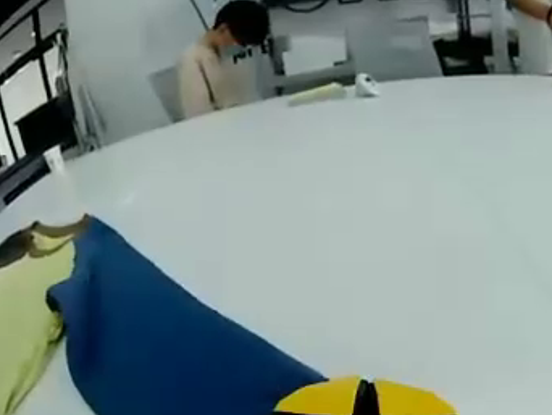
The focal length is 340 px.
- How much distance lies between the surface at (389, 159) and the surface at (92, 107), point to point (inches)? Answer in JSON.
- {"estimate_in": 107.9}
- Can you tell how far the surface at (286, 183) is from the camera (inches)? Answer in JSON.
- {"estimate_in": 16.0}
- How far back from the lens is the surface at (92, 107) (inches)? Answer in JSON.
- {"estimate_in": 96.0}
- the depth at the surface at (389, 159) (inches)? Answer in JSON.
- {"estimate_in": 15.9}
